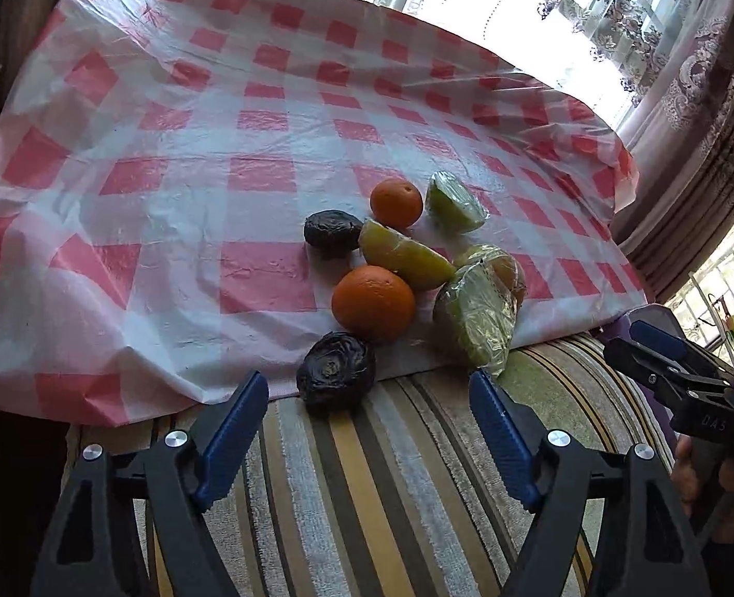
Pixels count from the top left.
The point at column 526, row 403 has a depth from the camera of 16.0 centimeters.
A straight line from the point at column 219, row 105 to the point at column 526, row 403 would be 42.0 centimeters long.
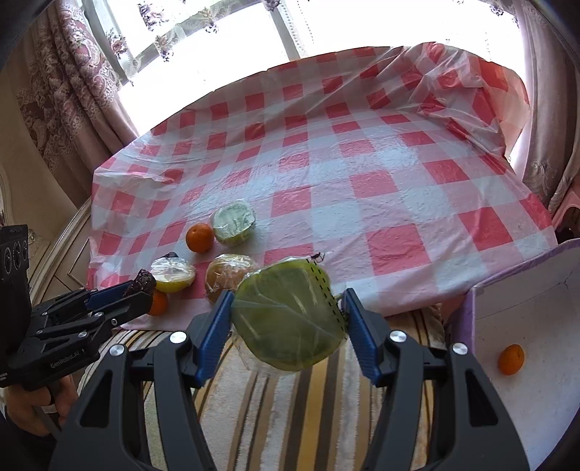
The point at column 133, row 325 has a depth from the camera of 24.5 centimeters.
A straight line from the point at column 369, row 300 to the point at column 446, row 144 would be 30.7 centimeters long.
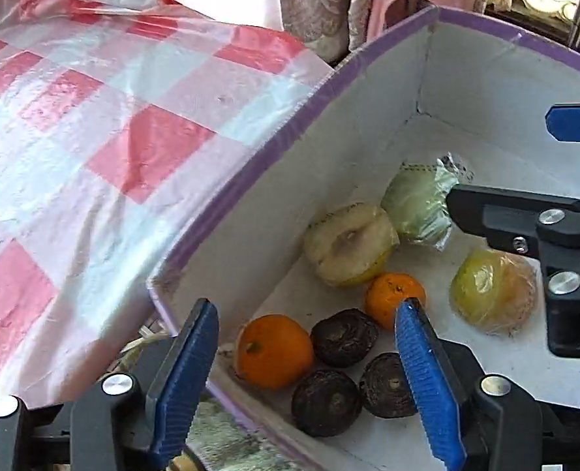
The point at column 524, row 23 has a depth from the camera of 131.9 centimeters.
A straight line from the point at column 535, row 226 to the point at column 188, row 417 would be 10.2 centimeters long.
